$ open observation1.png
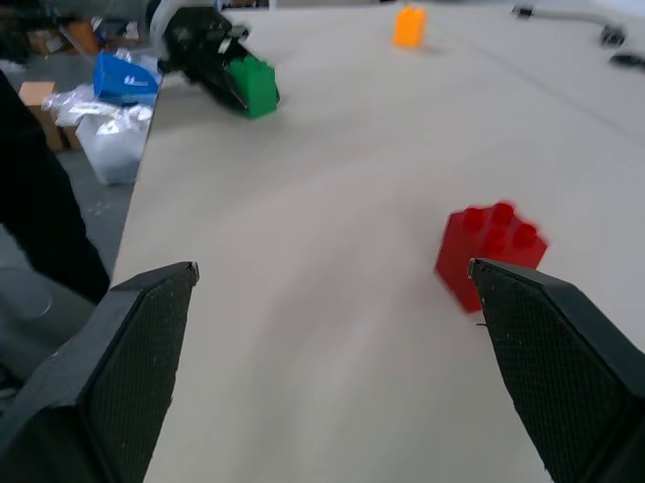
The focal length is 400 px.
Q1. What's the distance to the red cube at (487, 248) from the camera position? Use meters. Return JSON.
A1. {"estimate_m": 0.170}

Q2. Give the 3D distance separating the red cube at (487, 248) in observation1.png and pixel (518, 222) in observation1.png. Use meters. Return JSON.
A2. {"estimate_m": 0.024}

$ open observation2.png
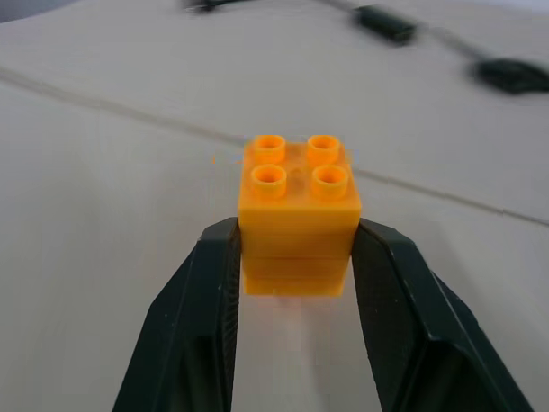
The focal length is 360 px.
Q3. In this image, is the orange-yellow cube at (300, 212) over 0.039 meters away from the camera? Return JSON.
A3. {"estimate": true}

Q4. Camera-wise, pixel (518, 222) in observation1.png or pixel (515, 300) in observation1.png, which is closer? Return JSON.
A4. {"estimate": "pixel (515, 300) in observation1.png"}

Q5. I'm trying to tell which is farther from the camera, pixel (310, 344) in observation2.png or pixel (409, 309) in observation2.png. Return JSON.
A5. {"estimate": "pixel (310, 344) in observation2.png"}

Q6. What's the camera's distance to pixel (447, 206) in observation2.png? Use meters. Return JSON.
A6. {"estimate_m": 0.148}

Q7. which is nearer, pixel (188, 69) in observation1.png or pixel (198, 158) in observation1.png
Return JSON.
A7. {"estimate": "pixel (198, 158) in observation1.png"}

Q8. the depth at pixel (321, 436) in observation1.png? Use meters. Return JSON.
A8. {"estimate_m": 0.148}

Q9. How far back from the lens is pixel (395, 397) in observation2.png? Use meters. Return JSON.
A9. {"estimate_m": 0.066}

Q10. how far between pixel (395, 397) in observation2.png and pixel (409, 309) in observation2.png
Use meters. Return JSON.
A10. {"estimate_m": 0.018}

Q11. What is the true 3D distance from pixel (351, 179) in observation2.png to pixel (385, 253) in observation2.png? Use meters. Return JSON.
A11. {"estimate_m": 0.028}

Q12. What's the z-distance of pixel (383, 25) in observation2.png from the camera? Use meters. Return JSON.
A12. {"estimate_m": 0.296}

